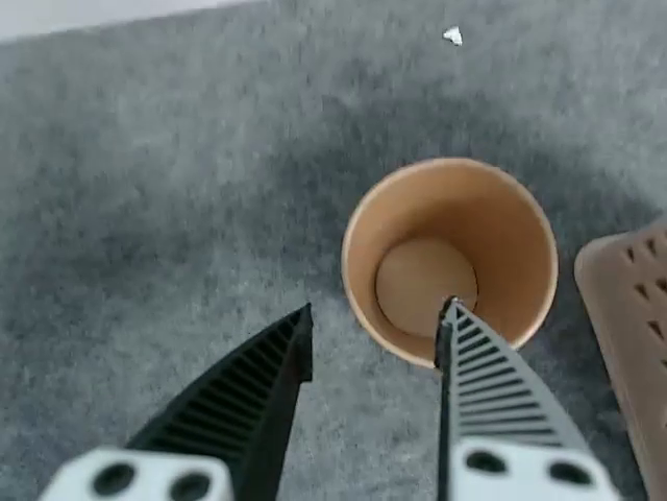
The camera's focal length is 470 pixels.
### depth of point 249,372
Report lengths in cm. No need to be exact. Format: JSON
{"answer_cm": 11}

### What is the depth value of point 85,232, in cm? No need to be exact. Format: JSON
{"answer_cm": 27}

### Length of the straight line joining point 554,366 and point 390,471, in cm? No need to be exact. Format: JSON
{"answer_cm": 10}

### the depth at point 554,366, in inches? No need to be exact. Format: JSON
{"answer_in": 9}

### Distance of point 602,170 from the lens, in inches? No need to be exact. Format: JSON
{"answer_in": 10}

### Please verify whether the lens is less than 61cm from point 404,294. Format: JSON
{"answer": true}

